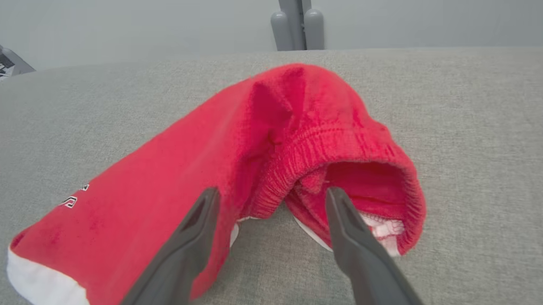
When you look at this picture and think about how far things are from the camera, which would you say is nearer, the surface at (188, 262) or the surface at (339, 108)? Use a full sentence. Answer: Between the surface at (188, 262) and the surface at (339, 108), the lens is nearest to the surface at (188, 262).
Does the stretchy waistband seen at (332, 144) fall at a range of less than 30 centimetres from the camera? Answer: Yes
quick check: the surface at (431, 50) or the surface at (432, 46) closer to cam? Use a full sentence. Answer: Out of the surface at (431, 50) and the surface at (432, 46), closest to the camera is the surface at (431, 50).
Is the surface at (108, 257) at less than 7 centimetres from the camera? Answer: No
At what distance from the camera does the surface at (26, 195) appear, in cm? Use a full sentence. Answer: In this image, the depth of the surface at (26, 195) is roughly 25.8 centimetres.
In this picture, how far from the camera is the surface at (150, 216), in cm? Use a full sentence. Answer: The surface at (150, 216) lies at roughly 16.2 centimetres from the camera.
